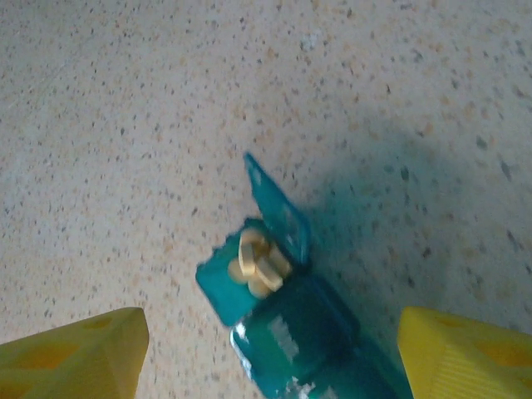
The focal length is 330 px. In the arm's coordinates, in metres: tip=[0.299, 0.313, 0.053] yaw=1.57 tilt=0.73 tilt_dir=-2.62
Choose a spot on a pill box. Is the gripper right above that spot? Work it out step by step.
Pill box: pixel (291, 333)
Where the gripper would land: (296, 312)
Error right in the picture: about -0.002 m
Error up in the picture: about -0.007 m
Picture right, in the arm's axes = (cos(yaw), sin(yaw)) = (cos(1.57), sin(1.57)) = (0.001, 1.000)
Picture up, in the arm's axes = (-sin(yaw), cos(yaw)) = (-1.000, 0.001)
Move = error right * picture right + error up * picture up = -0.002 * (0.001, 1.000) + (-0.007) * (-1.000, 0.001) = (0.007, -0.002) m
New position = tip + move = (0.299, 0.313) + (0.007, -0.002) = (0.306, 0.311) m
Length of the move = sqrt(0.007^2 + (-0.002)^2) = 0.007 m
Lined up (within 0.02 m)? 0.007 < 0.02, so yes
